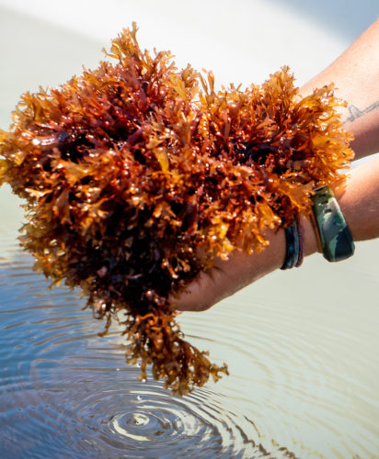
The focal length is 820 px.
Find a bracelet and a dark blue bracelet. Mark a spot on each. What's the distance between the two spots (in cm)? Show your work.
Bracelet: at (331, 226), depth ≈ 66.0 cm
Dark blue bracelet: at (293, 245), depth ≈ 65.0 cm
Offset in the image plane ≈ 3.5 cm
Depth offset = 66.0 − 65.0 = 1.0 cm
Distance = √(offset in the image plane² + depth offset²) = √(3.5² + 1.0²) = 3.6 cm
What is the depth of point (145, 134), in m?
0.590
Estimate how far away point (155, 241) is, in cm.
57.3
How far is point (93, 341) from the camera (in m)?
0.834
